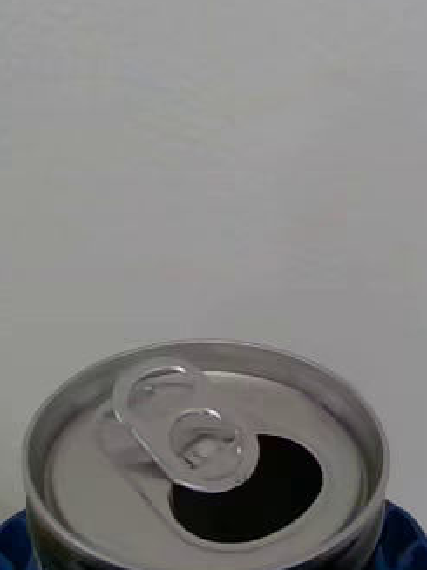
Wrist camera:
- camera proximity pixel [23, 349] vs pixel [311, 267]: pixel [311, 267]
- camera proximity pixel [396, 46] vs pixel [117, 152]: pixel [396, 46]
- depth reading for pixel [297, 190] (mm): 198
- estimated depth of pixel [9, 42] (mm): 202
- pixel [206, 330] depth (from camera) (mm): 225
